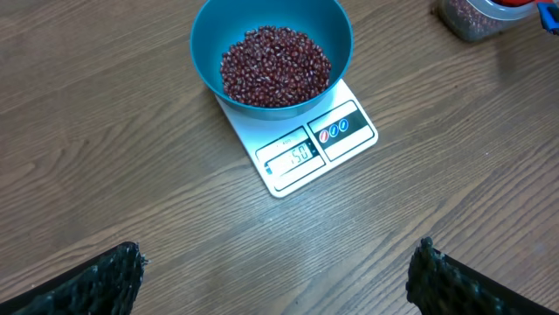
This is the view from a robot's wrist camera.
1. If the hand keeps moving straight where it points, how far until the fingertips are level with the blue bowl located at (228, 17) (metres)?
Something like 0.303 metres.
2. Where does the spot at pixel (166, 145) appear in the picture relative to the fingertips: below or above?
The spot at pixel (166, 145) appears above the fingertips in the picture.
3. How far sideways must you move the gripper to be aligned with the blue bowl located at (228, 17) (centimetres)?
It's 6.2 centimetres to the left.
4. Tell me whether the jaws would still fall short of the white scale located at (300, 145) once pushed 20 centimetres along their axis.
Yes.
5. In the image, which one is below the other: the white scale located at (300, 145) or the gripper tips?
The gripper tips appear below the white scale located at (300, 145) in the image.
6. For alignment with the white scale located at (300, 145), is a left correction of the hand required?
No.
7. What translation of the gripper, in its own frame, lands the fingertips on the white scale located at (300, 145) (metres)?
The gripper should go 0.023 metres to the right, 0.065 metres down and 0.244 metres forward.
